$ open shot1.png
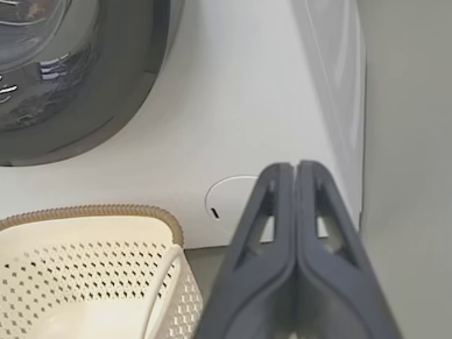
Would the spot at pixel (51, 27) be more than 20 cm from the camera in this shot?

yes

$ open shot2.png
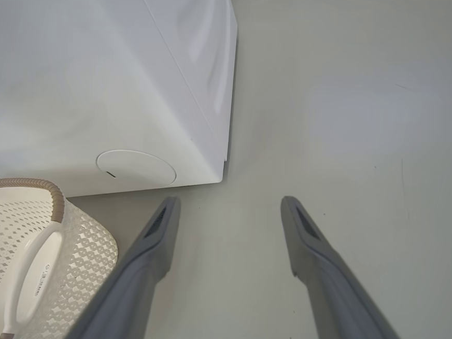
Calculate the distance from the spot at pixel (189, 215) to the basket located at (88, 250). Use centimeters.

13.5 cm

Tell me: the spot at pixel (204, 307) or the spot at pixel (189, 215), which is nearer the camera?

the spot at pixel (204, 307)

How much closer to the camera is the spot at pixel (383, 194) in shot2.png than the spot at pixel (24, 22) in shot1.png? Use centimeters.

25.1 cm

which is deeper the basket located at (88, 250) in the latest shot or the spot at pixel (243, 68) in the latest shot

the spot at pixel (243, 68) in the latest shot

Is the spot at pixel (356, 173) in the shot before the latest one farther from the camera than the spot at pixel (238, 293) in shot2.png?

yes

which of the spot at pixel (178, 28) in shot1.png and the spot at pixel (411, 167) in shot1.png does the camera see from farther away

the spot at pixel (411, 167) in shot1.png

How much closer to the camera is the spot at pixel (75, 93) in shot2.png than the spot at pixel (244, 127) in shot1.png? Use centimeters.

33.1 cm

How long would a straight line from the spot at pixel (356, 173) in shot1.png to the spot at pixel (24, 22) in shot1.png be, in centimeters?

37.8 cm

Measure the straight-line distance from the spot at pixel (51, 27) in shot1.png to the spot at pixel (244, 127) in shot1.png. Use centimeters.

19.5 cm

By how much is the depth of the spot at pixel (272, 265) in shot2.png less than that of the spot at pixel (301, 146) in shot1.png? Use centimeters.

24.7 cm

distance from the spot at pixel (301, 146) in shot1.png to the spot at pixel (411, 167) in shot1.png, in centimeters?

21.5 cm

